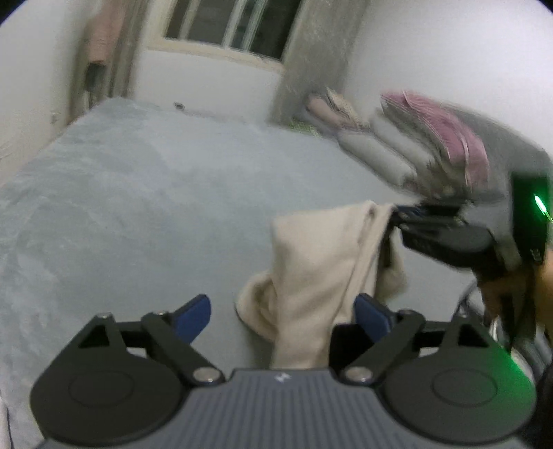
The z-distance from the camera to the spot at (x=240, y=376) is 6.1 cm.
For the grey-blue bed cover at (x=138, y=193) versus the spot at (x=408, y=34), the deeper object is the spot at (x=408, y=34).
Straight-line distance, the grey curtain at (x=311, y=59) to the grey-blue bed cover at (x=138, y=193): 256.1 cm.
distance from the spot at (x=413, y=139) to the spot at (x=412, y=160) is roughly 15.5 cm
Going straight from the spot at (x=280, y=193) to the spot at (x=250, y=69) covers 225.3 cm.
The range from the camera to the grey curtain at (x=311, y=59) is 217.9 cm.
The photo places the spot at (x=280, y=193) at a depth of 62.3 cm.
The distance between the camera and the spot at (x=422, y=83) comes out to 167.6 cm.
